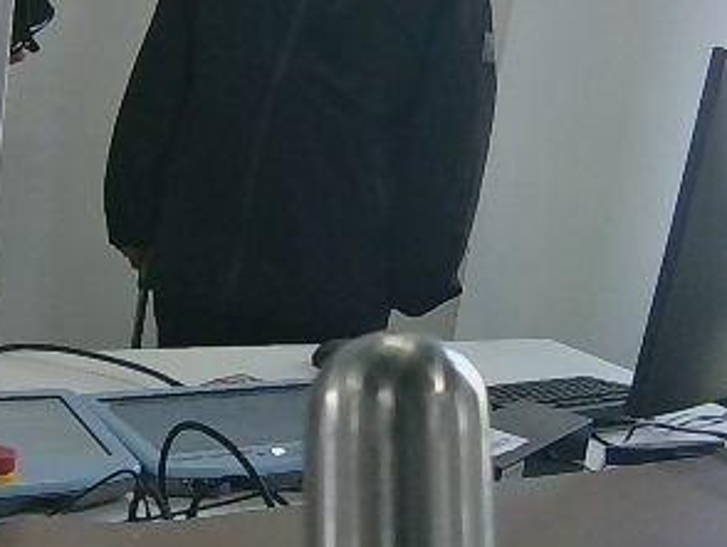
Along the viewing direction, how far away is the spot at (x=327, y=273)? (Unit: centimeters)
About 160.7 centimeters
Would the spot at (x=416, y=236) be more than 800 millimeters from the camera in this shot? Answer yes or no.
Yes
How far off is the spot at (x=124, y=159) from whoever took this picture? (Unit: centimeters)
About 163.9 centimeters
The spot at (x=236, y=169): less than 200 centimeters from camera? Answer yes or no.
Yes
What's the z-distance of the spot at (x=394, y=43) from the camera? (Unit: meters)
About 1.573 meters
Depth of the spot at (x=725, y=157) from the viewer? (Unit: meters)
About 0.985 meters
